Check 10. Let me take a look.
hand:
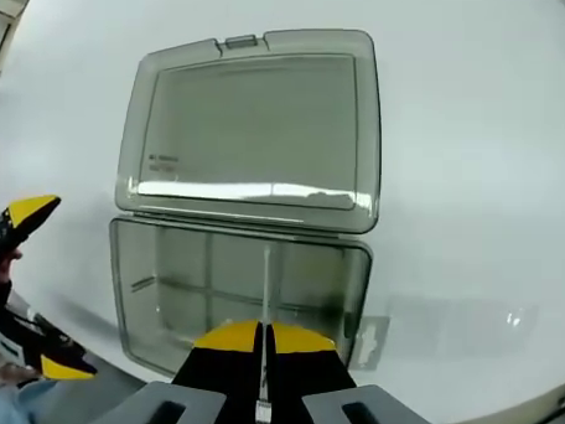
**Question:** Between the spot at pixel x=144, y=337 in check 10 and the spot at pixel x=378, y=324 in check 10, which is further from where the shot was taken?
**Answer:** the spot at pixel x=144, y=337 in check 10

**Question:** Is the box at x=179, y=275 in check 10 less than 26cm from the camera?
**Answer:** yes

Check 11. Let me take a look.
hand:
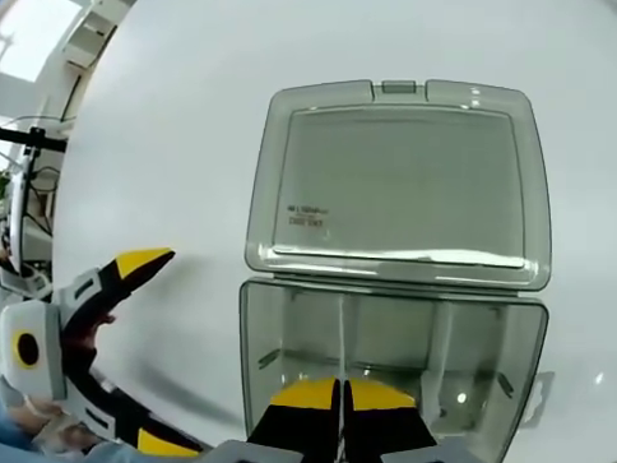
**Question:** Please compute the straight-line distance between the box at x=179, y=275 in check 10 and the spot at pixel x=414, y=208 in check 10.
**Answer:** 17.9cm

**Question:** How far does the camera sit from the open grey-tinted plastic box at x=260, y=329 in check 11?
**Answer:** 15.3cm

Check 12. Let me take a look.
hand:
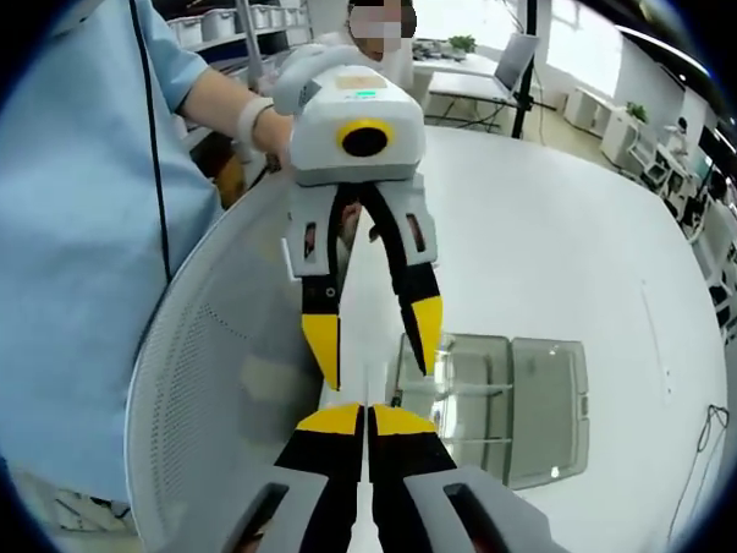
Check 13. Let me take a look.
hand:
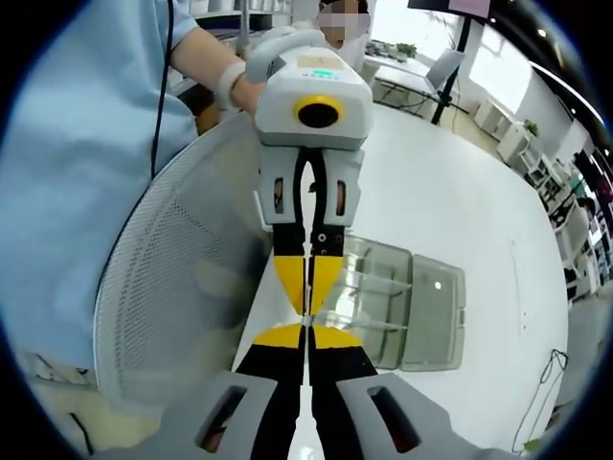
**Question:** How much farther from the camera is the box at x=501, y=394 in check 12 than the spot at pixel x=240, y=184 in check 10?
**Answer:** 7.5cm

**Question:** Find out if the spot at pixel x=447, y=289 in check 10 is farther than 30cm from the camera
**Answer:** no

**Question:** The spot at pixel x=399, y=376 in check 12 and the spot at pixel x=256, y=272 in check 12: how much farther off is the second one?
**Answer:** 3.9cm

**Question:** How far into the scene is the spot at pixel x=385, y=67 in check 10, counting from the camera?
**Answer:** 15.2cm

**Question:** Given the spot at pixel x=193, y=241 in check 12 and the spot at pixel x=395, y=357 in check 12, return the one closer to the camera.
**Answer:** the spot at pixel x=193, y=241 in check 12

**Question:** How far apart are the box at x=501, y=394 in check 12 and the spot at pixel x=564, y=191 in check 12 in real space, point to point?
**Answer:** 51.1cm

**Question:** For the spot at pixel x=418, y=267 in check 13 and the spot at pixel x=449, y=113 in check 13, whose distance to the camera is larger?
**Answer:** the spot at pixel x=449, y=113 in check 13

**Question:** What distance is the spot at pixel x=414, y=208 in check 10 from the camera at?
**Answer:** 15.6cm

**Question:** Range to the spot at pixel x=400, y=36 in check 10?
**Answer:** 14.6cm

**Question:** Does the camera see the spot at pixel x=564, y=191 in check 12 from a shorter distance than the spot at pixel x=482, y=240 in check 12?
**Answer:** no

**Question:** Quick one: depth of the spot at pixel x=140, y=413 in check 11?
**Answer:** 14.4cm

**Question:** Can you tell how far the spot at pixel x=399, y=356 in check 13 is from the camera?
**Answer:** 19.4cm

